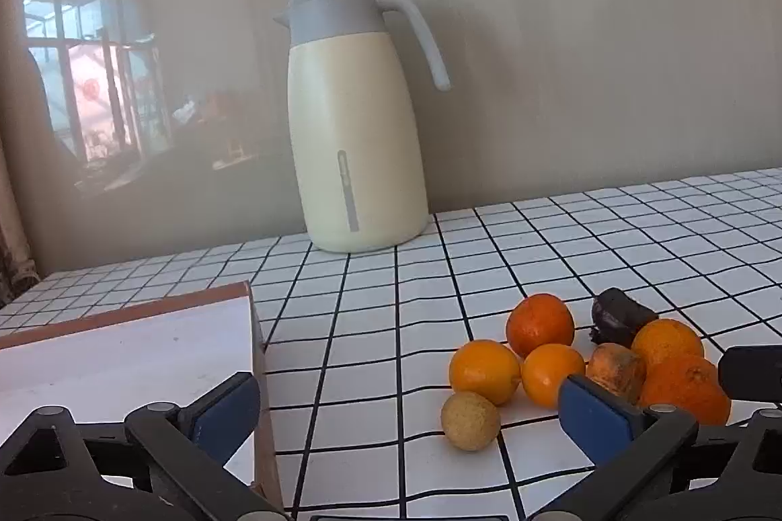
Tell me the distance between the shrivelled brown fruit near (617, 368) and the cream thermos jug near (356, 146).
approximately 0.336 m
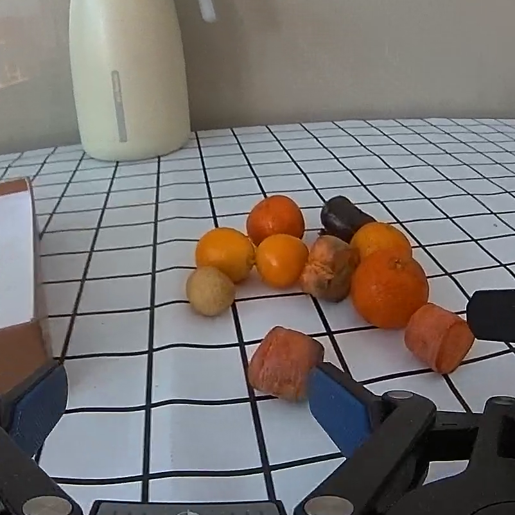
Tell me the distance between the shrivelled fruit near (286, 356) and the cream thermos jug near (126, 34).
approximately 0.403 m
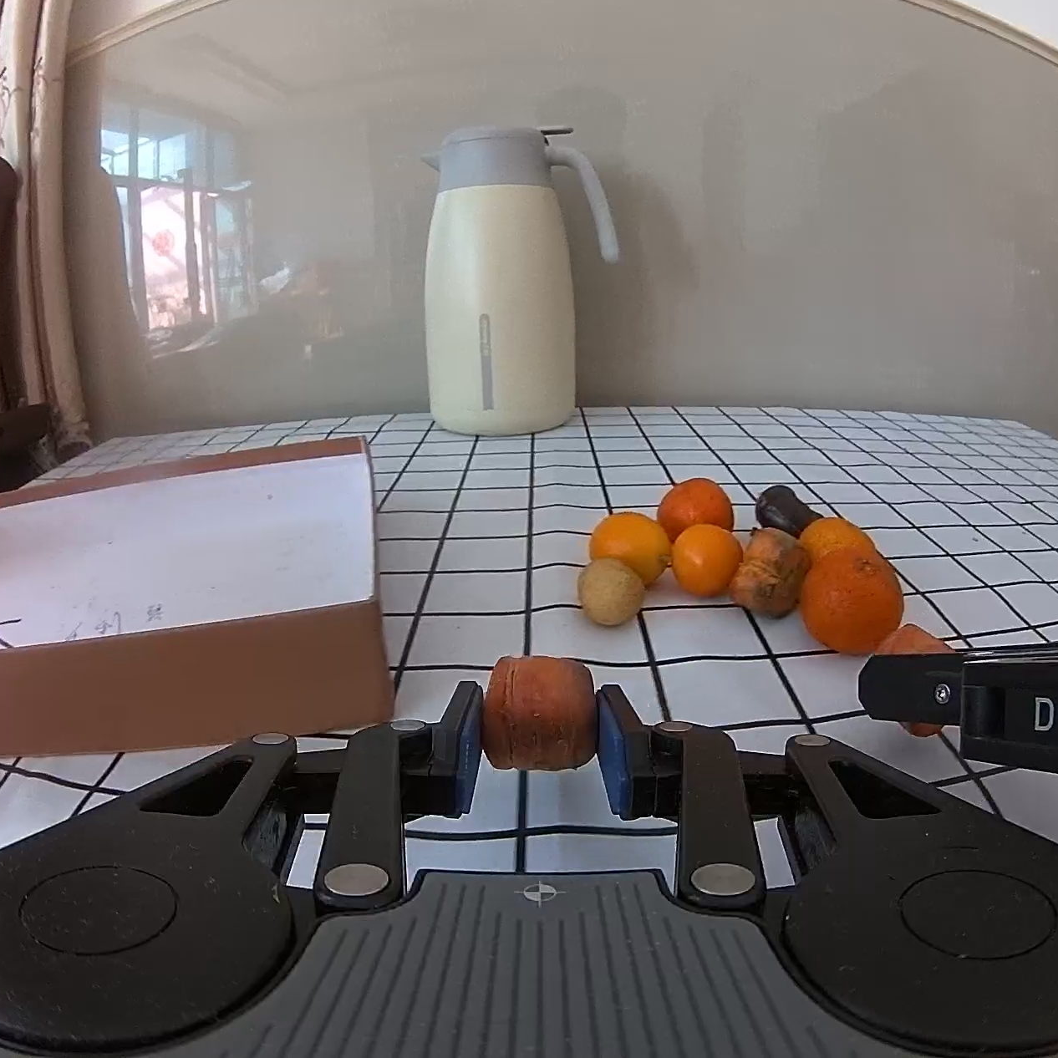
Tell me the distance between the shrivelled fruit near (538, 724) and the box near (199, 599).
approximately 0.212 m
